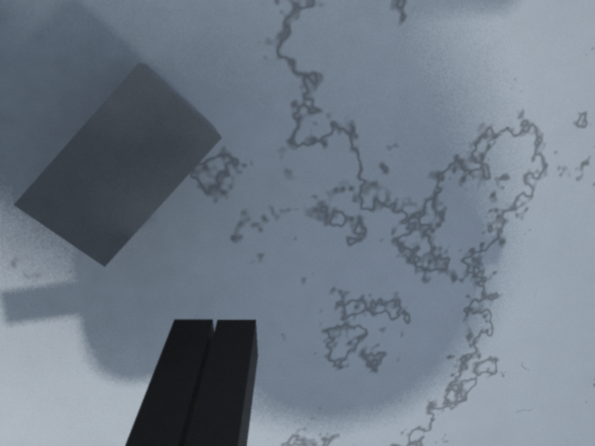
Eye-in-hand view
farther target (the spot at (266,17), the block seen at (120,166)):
the spot at (266,17)
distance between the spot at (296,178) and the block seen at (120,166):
56 mm
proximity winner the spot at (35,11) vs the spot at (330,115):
the spot at (35,11)
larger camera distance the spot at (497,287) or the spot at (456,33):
the spot at (497,287)
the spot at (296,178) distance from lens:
145 mm
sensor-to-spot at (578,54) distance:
156 mm
